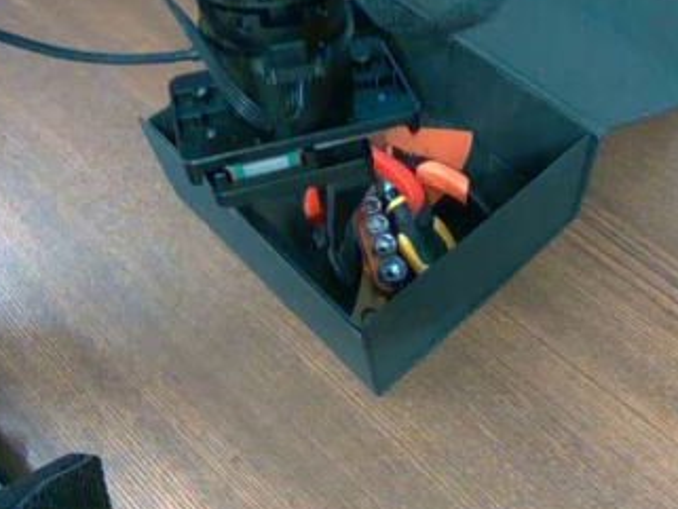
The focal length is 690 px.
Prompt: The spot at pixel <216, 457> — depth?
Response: 39.1 centimetres

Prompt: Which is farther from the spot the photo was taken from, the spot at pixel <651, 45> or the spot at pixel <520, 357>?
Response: The spot at pixel <651, 45>

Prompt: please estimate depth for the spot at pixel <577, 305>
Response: 40.8 centimetres

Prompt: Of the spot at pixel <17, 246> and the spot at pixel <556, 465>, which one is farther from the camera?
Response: The spot at pixel <17, 246>

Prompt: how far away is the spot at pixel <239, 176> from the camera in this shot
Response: 30.1 centimetres

